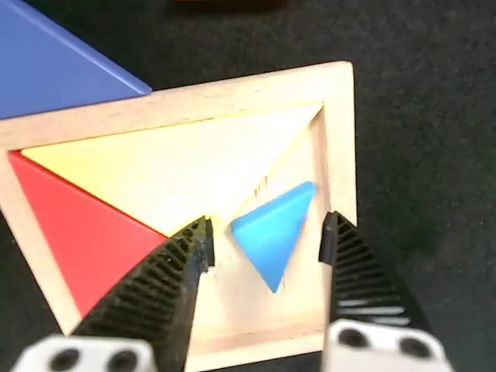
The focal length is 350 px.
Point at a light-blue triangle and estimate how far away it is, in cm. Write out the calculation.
Location: (273, 232)
Endpoints: (242, 216), (298, 239)
Apparent size = sqrt((298 - 242)**2 + (239 - 216)**2) = 61 px
Actual size ~ 2.4 cm
Depth = focal length * actual size / apparent size = 350 * 2.4 / 61 = 13.8 cm
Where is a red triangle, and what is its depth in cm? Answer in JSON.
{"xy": [70, 225], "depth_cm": 12.7}
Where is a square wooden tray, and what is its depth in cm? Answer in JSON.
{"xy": [232, 88], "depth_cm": 11.5}
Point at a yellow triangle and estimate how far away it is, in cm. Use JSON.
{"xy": [174, 167], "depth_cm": 12.4}
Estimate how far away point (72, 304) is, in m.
0.140
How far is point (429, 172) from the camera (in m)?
0.144
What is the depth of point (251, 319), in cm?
16.1
